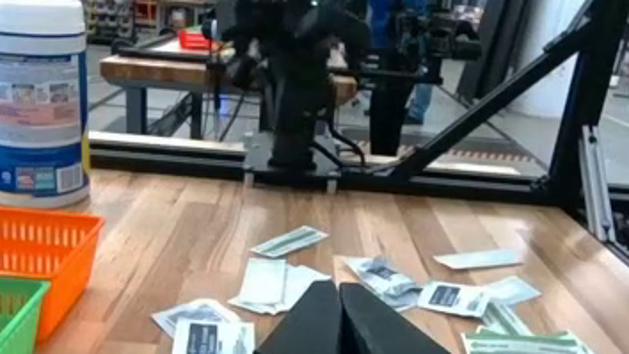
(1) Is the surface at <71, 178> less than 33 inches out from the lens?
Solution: Yep
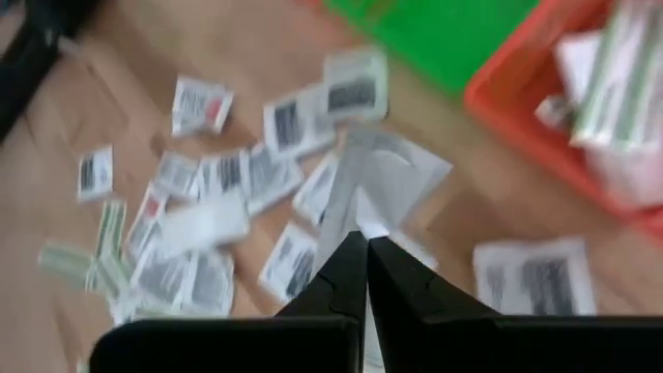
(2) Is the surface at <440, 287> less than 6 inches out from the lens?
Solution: Yep
